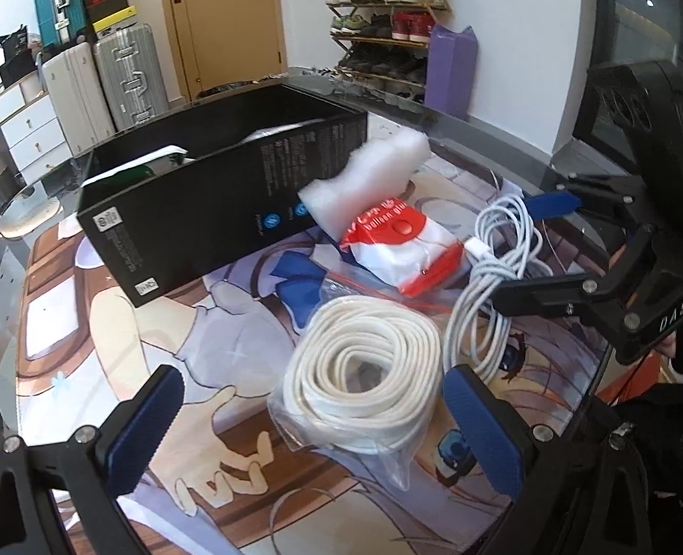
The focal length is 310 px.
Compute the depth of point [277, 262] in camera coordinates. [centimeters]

Point [277, 262] sits about 18.9 cm away.

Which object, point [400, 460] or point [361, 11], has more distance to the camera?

Point [361, 11] is farther.

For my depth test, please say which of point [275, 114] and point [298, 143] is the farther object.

Point [275, 114] is more distant.

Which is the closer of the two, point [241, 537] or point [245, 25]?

Point [241, 537].

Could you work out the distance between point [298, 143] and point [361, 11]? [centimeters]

That's roughly 182.9 cm.

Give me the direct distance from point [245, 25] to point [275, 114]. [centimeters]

Around 238.2 cm.

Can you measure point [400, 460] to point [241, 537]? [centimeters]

The distance is about 7.4 cm.

